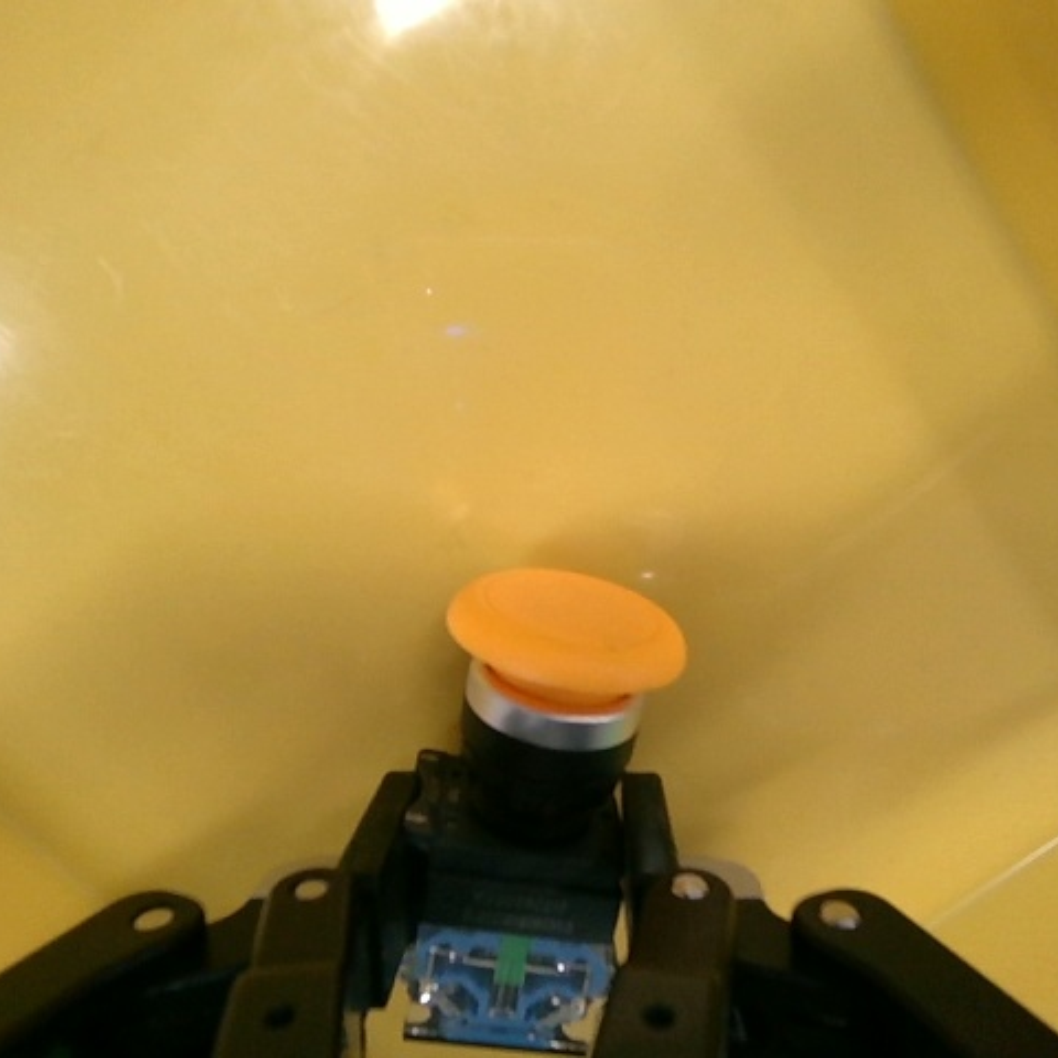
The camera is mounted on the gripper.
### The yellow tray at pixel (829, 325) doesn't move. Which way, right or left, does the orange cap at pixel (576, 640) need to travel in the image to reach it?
right

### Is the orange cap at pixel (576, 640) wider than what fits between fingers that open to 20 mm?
yes

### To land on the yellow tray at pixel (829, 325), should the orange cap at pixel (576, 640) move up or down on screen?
up

